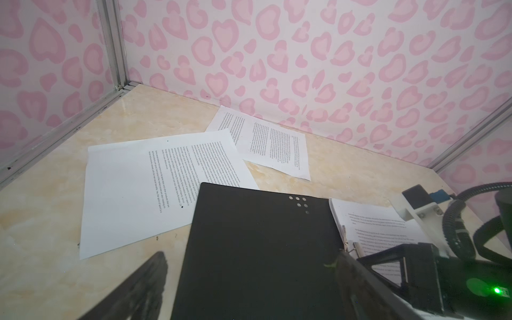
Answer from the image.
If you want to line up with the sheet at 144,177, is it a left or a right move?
left
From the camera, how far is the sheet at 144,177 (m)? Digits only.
0.333
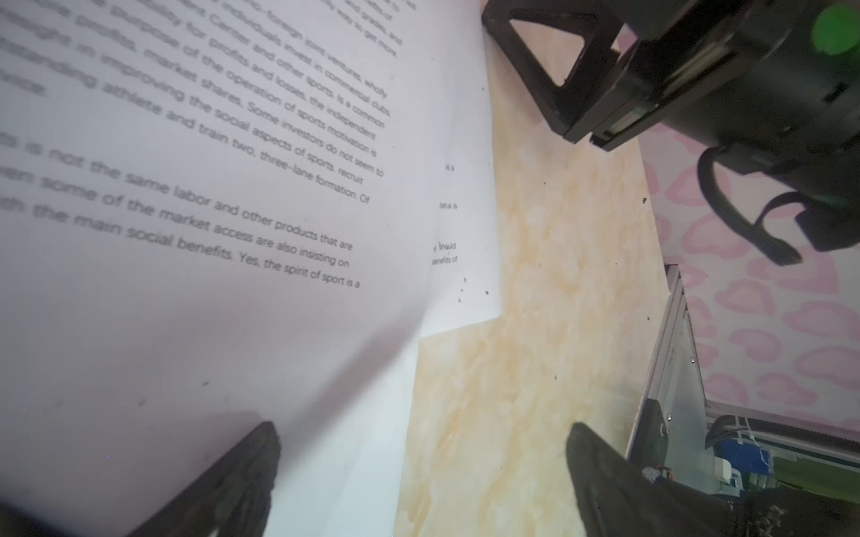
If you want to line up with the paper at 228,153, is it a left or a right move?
left
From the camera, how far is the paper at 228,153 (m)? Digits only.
0.094
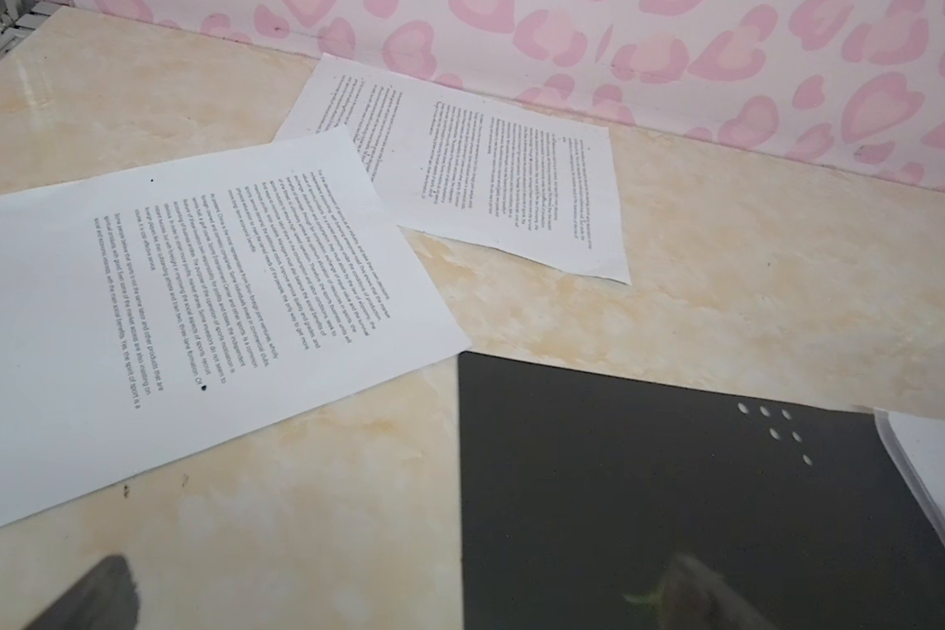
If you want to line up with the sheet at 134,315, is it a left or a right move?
left
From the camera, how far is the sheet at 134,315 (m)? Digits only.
0.324
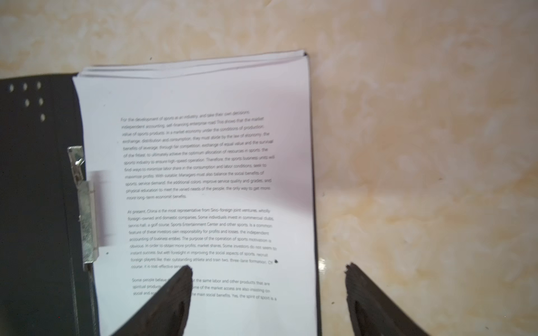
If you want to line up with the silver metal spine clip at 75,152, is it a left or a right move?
left
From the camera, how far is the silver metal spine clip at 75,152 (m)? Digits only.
0.186
